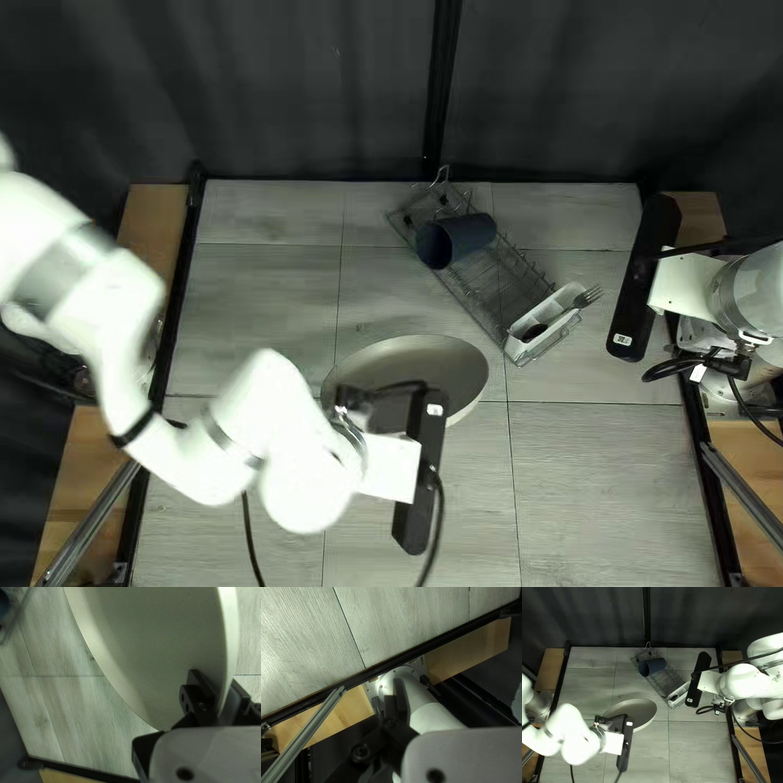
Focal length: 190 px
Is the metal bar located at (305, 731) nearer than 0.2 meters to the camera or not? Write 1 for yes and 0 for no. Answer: 0
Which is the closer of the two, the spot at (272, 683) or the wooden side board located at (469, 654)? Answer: The nearer one is the spot at (272, 683).
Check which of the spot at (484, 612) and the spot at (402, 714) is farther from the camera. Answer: That's the spot at (484, 612).
